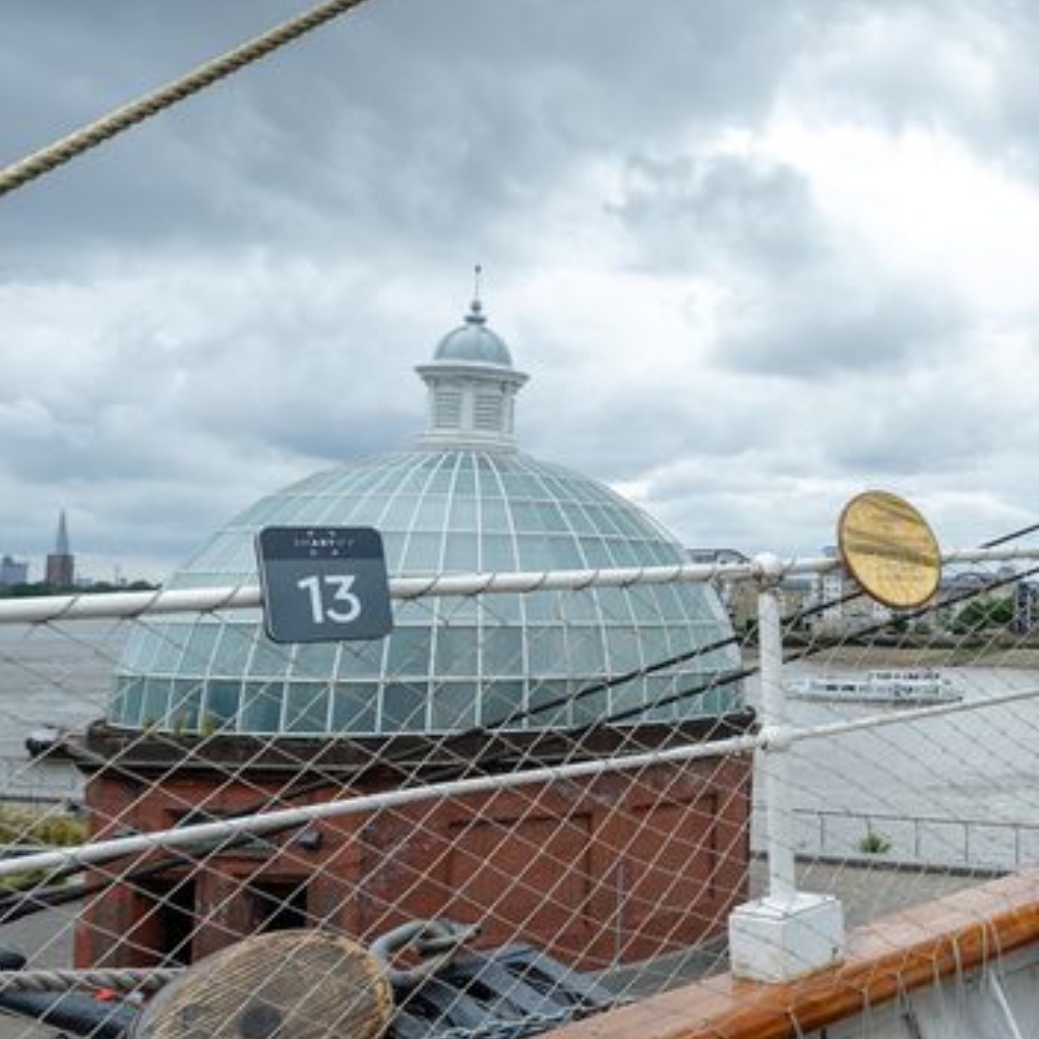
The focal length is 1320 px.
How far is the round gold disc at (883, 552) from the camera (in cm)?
282.4
